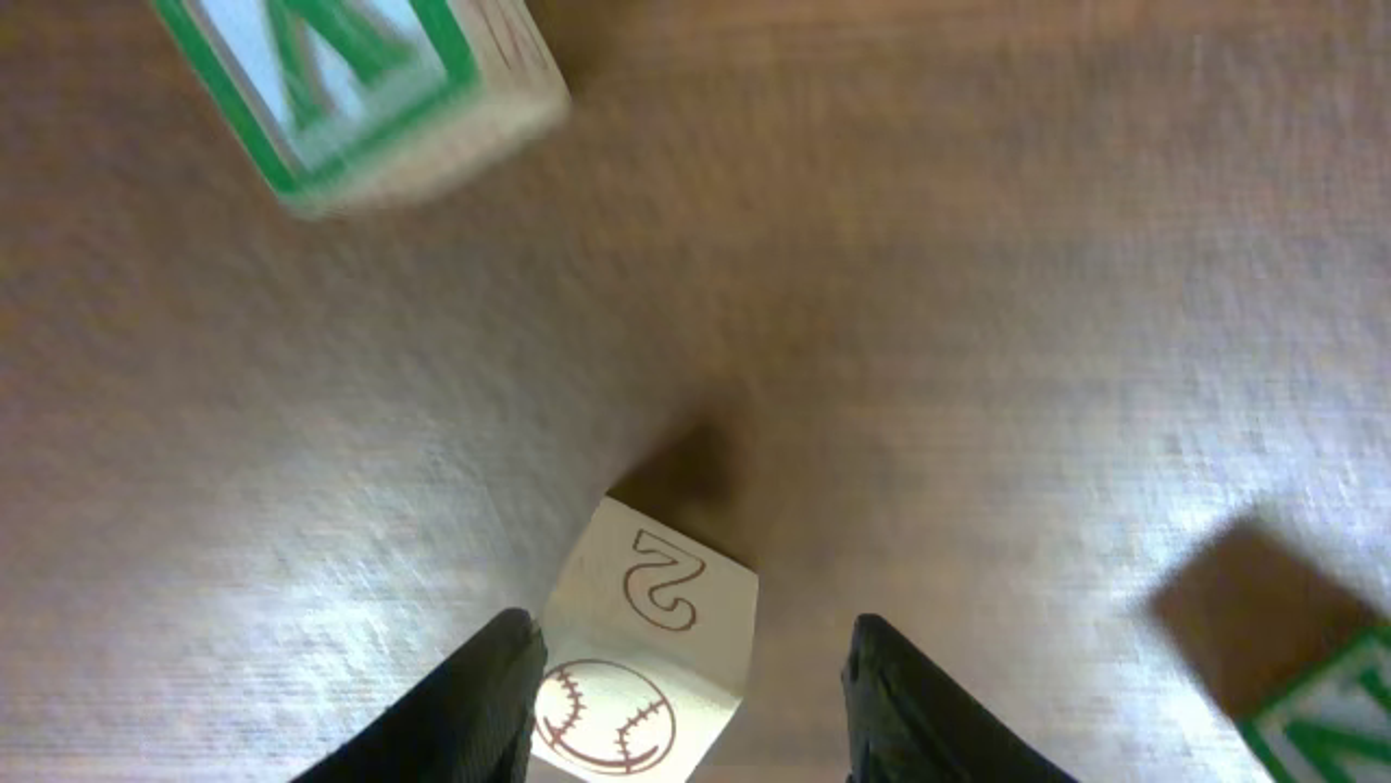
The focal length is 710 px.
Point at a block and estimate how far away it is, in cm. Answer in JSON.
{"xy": [379, 94], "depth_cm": 7.5}
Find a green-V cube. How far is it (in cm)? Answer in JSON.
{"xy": [1316, 731], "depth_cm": 11.4}
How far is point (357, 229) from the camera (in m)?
0.113
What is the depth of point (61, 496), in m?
0.137
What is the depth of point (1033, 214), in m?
0.099
